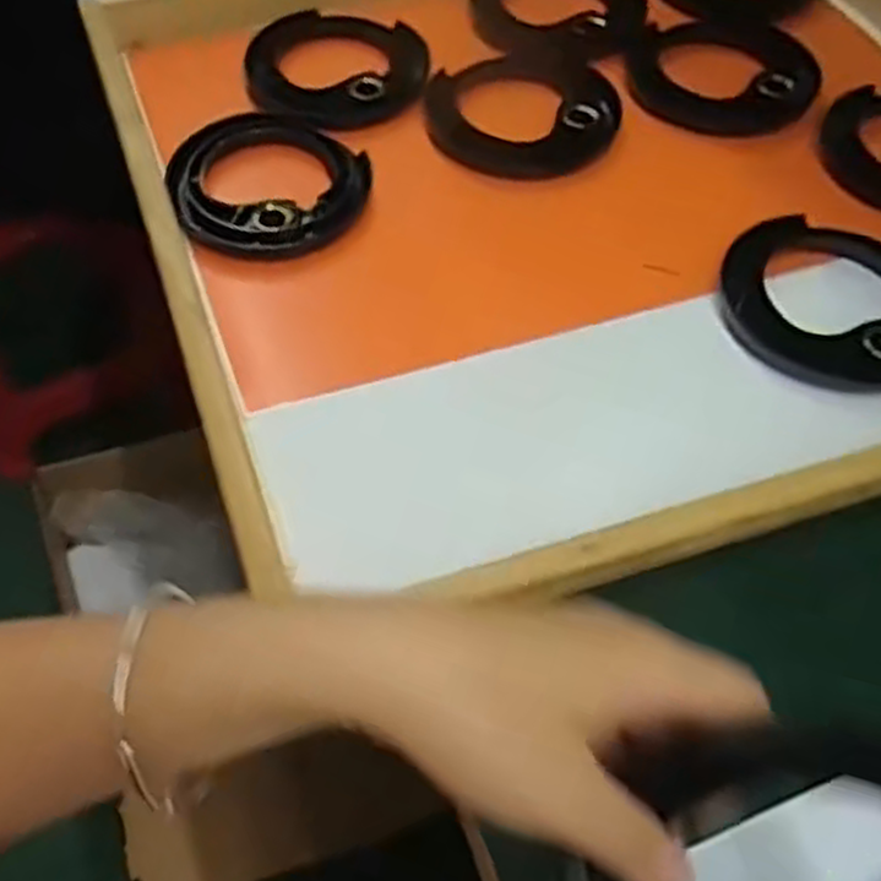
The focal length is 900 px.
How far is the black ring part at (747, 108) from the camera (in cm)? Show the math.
Opposite edges: (626, 76), (821, 85)
Real size: about 13.8 cm
Size in pixels = sqrt((821 - 626)^2 + (85 - 76)^2) = 195 px
Distance = focal length * real size / size in pixels = 900 * 13.8 / 195 = 63.7 cm
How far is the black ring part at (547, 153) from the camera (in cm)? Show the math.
Opposite edges: (424, 114), (622, 114)
Real size: about 13.9 cm
Size in pixels = 622 - 424 = 198 px
Distance = focal length * real size / size in pixels = 900 * 13.9 / 198 = 63.2 cm
